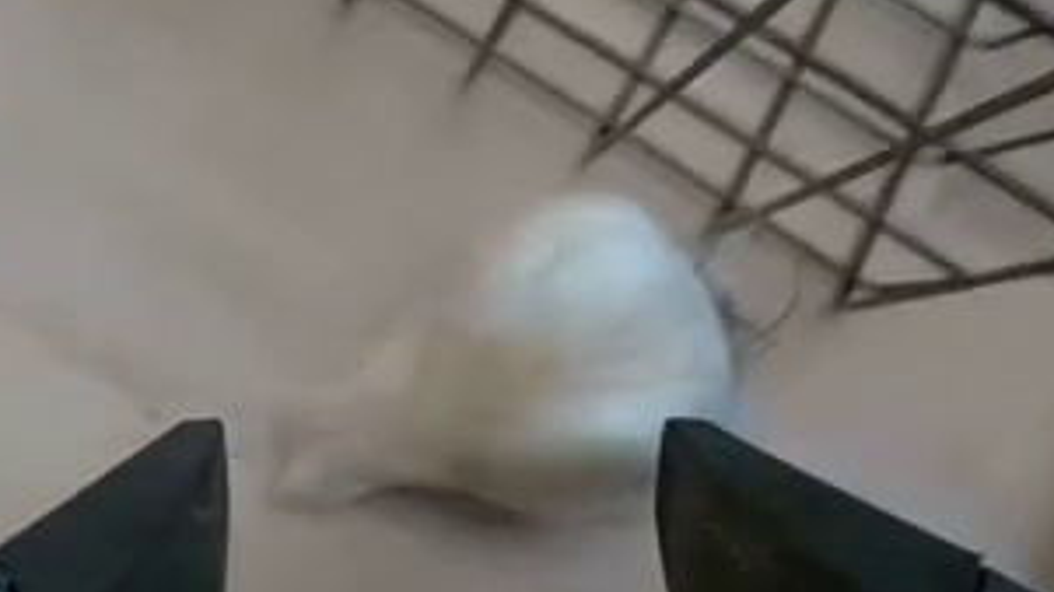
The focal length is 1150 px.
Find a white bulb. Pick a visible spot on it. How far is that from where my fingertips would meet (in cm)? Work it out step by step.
Where the fingertips would meet: pixel (474, 476), depth ≈ 10.9 cm
White bulb: pixel (548, 366), depth ≈ 17.2 cm
Forward = object depth - fingertip depth = 17.2 - 10.9 = 6.3 cm
Right of the fingertips ≈ 1.7 cm
Down from the fingertips ≈ -0.6 cm
Distance = √(forward² + right² + down²) = √(6.3² + 1.7² + (-0.6)²) = 6.6 cm
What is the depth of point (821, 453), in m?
0.186
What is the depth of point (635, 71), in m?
0.188
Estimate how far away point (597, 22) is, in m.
0.201
